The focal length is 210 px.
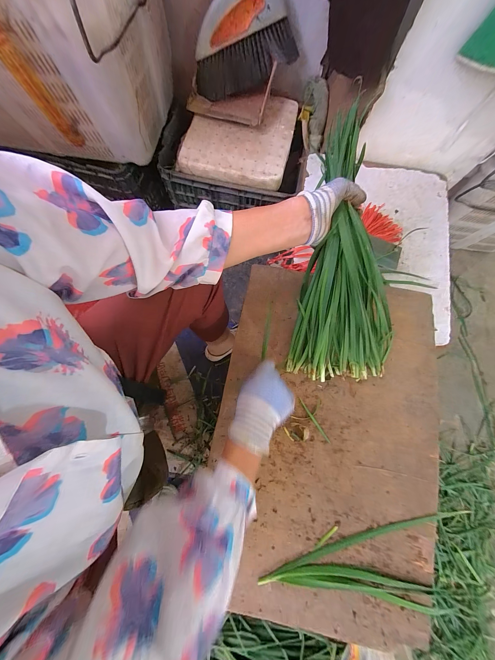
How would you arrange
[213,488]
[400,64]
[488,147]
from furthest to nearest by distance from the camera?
1. [488,147]
2. [400,64]
3. [213,488]

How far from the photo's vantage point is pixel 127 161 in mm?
651

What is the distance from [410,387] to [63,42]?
928 mm

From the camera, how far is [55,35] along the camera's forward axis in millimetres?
386

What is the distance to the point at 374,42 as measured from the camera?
2.037 feet

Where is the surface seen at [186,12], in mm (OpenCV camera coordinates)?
(-184, -951, 622)

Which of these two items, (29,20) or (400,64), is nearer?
(29,20)

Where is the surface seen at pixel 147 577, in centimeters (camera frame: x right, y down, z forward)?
(-9.7, 24.1, 20.2)

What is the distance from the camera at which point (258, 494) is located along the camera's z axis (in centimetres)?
36.9

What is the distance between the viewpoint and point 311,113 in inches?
26.47

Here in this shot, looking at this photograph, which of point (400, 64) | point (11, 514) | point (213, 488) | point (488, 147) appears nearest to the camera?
point (11, 514)

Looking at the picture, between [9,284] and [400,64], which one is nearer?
[9,284]

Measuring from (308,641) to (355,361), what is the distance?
2.179 feet

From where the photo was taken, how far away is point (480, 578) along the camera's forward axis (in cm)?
70.1

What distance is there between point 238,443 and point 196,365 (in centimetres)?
52.9

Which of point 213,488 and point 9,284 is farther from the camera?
point 213,488

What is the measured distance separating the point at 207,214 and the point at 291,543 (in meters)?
0.530

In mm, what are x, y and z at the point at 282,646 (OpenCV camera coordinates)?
(79, 714, 469)

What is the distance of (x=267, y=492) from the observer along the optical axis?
14.53 inches

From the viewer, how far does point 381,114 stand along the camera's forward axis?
0.547 m

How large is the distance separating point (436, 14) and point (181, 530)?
954 millimetres

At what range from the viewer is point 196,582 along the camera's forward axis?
0.210m

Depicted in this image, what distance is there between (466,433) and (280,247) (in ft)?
3.589
